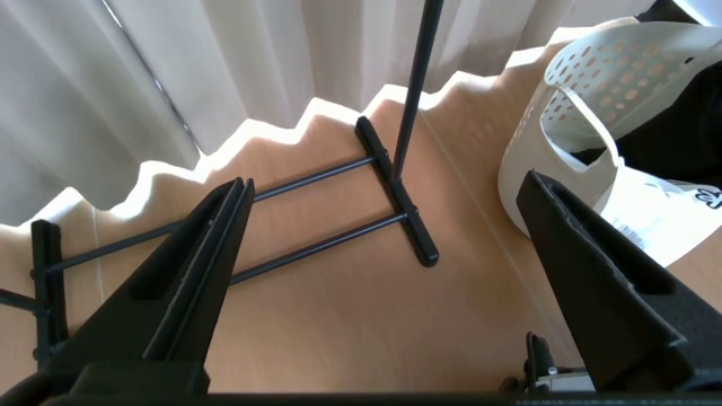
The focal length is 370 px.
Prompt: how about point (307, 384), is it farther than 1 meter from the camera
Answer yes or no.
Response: No

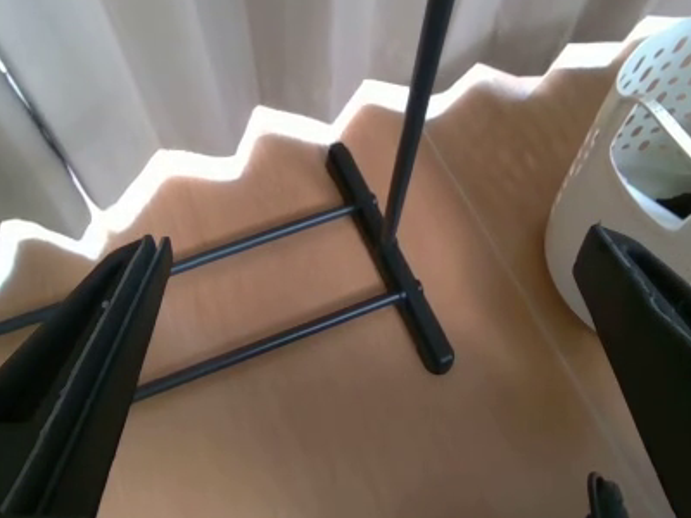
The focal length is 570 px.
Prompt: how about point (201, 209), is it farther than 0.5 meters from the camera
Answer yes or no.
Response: Yes

